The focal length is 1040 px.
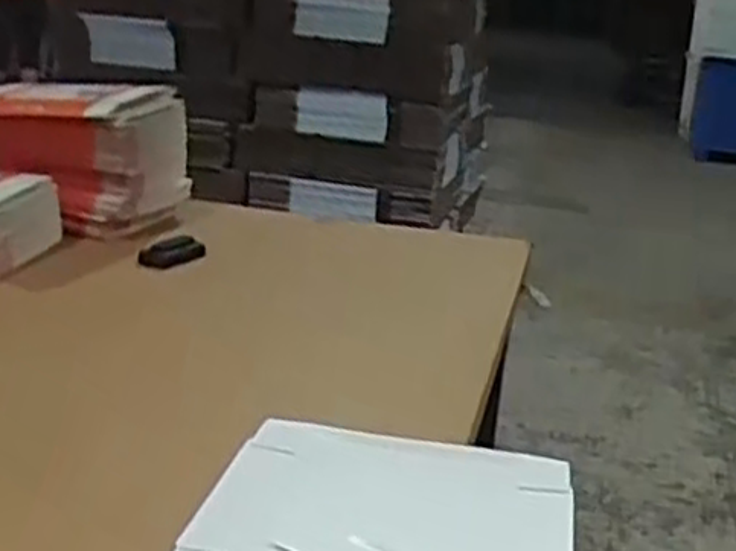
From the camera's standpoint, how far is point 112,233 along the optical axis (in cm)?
145.6

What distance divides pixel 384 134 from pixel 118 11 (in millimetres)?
660

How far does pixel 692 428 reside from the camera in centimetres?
253.6

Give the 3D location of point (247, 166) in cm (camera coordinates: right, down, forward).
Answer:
(-28.4, -25.7, 244.9)

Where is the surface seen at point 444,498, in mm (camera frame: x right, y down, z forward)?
(61, 179, 829)

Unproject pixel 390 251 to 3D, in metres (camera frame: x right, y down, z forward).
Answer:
(0.035, -0.036, 1.562)

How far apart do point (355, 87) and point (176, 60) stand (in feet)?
1.35

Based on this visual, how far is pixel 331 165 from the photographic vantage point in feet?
8.03

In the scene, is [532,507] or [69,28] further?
[69,28]

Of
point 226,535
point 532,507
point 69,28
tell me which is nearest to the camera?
point 226,535

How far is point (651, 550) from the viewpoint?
203.1 cm

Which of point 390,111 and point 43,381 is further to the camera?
point 390,111

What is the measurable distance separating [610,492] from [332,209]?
933 mm

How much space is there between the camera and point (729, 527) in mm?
2129

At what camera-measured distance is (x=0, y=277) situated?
1.27 metres

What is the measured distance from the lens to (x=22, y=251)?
1.28 m

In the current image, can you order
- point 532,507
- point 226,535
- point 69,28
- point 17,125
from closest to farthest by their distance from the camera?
point 226,535, point 532,507, point 17,125, point 69,28

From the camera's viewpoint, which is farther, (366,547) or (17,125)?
(17,125)

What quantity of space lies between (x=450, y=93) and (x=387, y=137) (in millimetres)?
187

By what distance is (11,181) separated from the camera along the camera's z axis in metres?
1.34

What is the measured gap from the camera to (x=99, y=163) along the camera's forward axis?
1.41 metres

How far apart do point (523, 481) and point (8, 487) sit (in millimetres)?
656

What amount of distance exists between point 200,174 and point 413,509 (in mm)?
1778
